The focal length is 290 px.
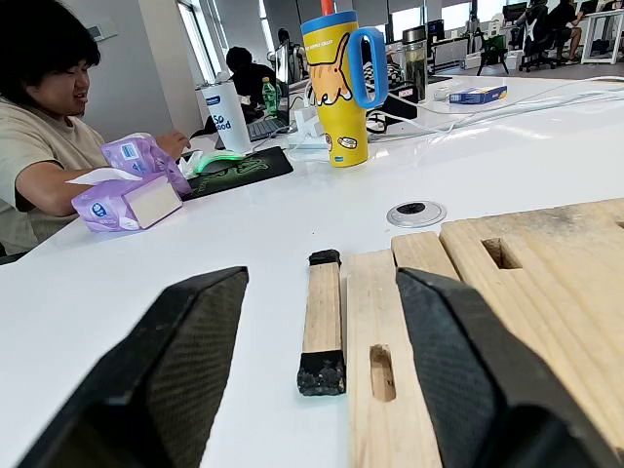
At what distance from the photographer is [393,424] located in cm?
12.2

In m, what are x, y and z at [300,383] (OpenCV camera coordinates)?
(-0.010, 0.072, 0.165)

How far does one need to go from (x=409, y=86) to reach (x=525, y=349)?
0.80 meters

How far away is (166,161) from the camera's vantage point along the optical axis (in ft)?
1.84

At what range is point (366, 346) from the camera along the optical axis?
16.3cm

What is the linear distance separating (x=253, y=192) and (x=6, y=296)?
345mm

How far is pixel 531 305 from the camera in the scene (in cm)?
15.2

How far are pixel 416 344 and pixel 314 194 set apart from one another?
367 mm

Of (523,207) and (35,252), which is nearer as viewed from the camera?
(523,207)

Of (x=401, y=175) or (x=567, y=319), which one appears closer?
(x=567, y=319)

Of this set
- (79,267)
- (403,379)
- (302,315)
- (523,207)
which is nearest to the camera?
(403,379)

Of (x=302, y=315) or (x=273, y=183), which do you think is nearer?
(x=302, y=315)

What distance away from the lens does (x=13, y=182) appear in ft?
2.04

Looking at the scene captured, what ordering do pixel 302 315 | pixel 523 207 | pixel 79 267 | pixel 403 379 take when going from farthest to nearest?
pixel 79 267
pixel 523 207
pixel 302 315
pixel 403 379

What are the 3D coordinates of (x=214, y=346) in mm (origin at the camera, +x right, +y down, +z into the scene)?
(-26, 23, 74)

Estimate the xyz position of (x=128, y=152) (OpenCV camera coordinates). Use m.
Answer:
(-0.337, -0.181, 0.526)

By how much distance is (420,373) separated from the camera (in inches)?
3.15

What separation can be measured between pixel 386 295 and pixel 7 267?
573 millimetres

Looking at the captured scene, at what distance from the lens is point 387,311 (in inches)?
7.12

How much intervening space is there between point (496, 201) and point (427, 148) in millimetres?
230

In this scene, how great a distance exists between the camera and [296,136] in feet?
2.53

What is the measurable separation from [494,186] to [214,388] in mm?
362

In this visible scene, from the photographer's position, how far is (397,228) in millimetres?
300
